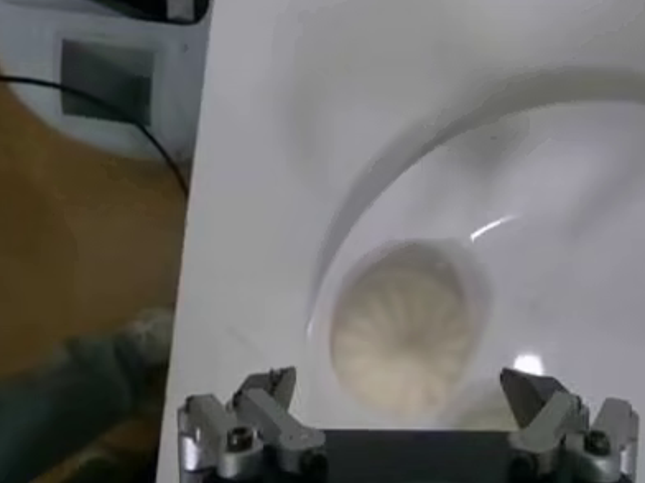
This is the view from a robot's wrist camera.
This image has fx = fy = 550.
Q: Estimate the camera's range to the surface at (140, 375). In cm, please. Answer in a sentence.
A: Looking through the camera, the surface at (140, 375) is about 110.4 cm away.
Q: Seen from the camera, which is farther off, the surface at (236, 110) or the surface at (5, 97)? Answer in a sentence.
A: As for the surface at (236, 110) and the surface at (5, 97), the farther away is the surface at (5, 97).
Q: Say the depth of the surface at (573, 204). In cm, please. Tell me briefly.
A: The depth of the surface at (573, 204) is 29.4 cm.
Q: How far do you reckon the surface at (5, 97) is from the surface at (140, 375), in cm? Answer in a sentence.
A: From the surface at (5, 97) to the surface at (140, 375) it is 70.0 cm.
